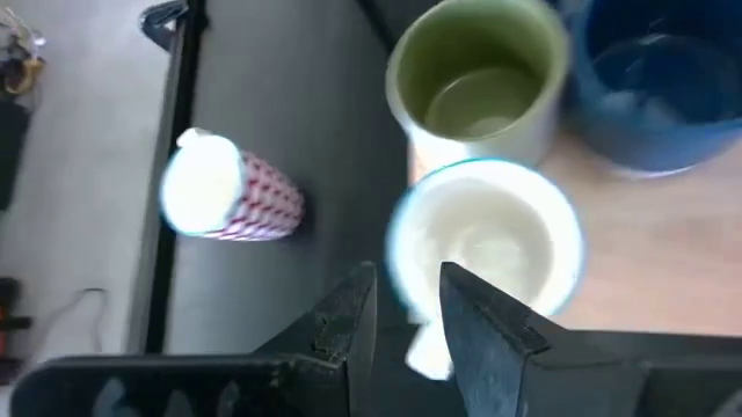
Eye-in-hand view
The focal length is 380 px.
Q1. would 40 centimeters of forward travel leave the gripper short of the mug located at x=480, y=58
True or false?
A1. false

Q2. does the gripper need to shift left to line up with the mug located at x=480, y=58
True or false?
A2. false

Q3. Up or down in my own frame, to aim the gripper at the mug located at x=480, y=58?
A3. up

